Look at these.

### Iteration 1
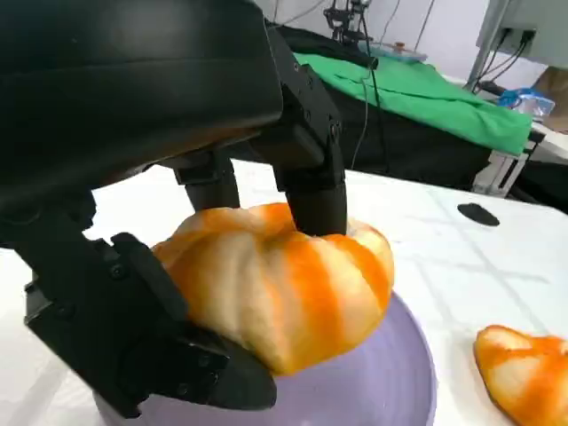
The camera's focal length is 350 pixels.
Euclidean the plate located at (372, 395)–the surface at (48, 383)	17.8 centimetres
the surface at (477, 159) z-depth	71.5 centimetres
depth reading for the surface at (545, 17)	98.9 centimetres
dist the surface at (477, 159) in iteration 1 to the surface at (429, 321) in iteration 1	55.3 centimetres
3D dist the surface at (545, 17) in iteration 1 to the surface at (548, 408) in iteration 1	119.8 centimetres

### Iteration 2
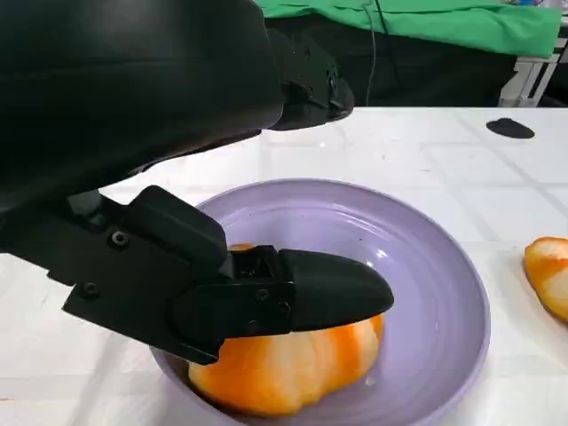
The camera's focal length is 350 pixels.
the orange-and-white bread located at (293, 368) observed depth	14.7 centimetres
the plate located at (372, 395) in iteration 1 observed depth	20.8 centimetres
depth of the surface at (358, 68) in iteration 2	66.3 centimetres
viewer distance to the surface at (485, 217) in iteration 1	48.7 centimetres
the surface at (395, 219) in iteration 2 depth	26.2 centimetres
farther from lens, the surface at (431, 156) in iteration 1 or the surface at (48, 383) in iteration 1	the surface at (431, 156) in iteration 1
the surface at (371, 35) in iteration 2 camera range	63.0 centimetres
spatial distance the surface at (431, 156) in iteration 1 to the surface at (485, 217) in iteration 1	26.5 centimetres
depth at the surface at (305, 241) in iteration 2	26.2 centimetres
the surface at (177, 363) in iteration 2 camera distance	16.3 centimetres
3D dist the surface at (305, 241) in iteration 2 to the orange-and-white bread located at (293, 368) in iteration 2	12.4 centimetres
